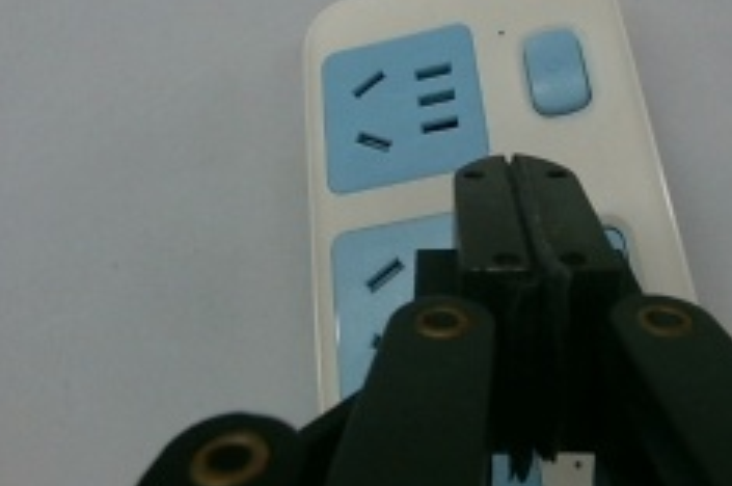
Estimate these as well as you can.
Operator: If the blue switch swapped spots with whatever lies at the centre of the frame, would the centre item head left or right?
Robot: Right.
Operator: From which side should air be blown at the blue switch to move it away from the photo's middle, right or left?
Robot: Left.
